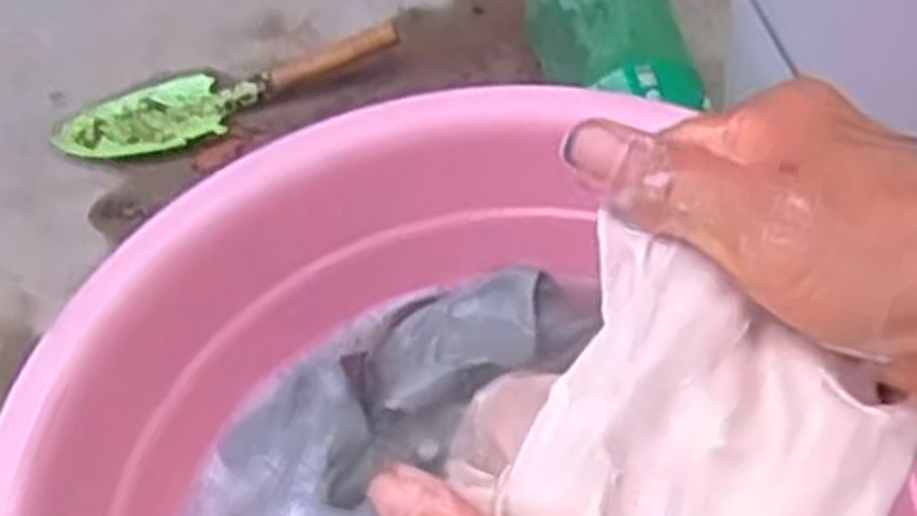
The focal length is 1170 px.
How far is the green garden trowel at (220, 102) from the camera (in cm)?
89.5
